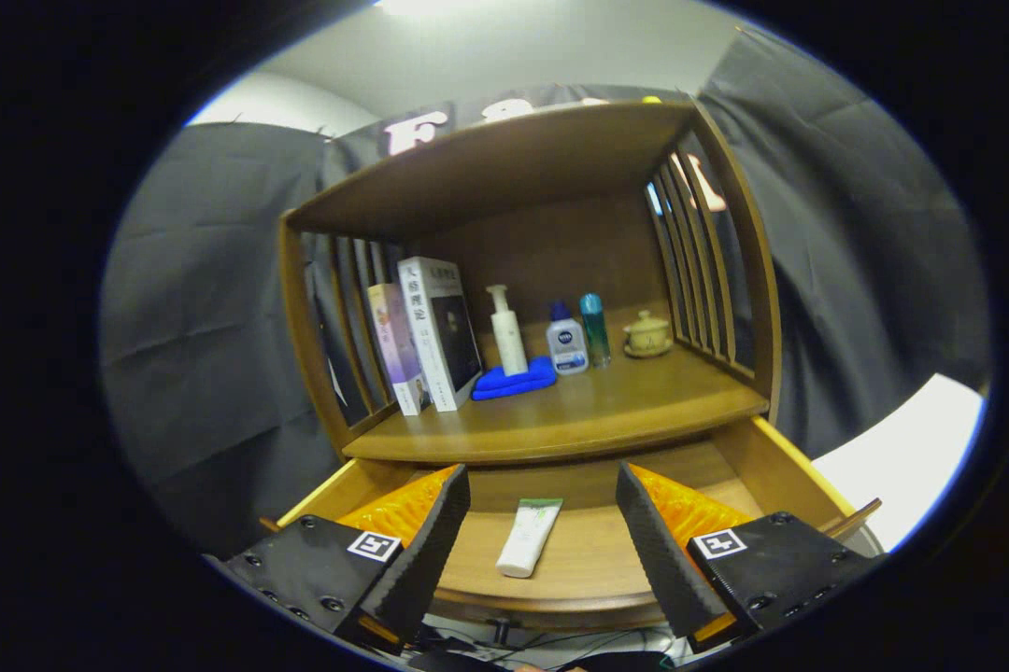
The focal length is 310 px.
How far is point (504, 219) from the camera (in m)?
0.582
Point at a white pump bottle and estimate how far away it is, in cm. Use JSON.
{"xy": [507, 331], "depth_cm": 51.9}
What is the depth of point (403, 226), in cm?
48.5
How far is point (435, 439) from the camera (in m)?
0.345
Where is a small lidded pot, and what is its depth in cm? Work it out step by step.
Pixel: (647, 335)
Edges: (624, 334), (670, 334)
Size in the image = 670 - 624 = 46 px
Real size: about 8.0 cm
Depth = focal length * real size / size in the image = 310 * 8.0 / 46 = 53.9 cm
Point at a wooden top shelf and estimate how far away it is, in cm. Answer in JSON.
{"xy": [503, 162], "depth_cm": 33.5}
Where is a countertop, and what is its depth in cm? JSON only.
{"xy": [586, 415], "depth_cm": 34.0}
